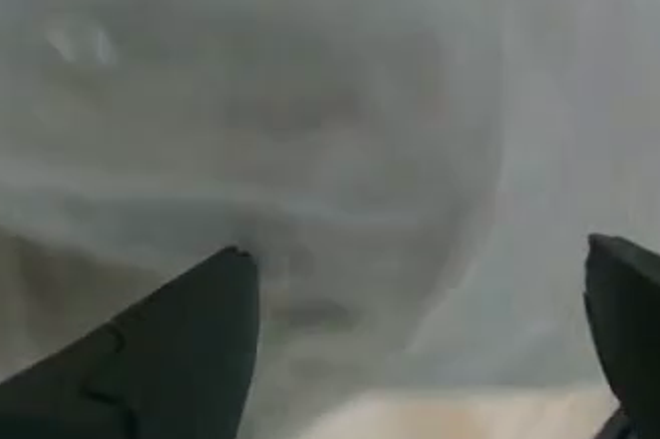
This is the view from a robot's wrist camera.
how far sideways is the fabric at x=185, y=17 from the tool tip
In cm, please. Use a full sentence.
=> With respect to the gripper tips, the lateral displacement of the fabric at x=185, y=17 is 5 cm to the left.
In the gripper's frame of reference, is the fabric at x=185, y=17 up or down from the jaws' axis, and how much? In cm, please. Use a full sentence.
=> The gripper's vertical error to the fabric at x=185, y=17, expressed in its own frame, is 3 cm up.
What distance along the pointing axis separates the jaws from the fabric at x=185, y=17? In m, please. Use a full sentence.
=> Along the tool axis, the fabric at x=185, y=17 sits beyond the tool tip by 0.06 m.
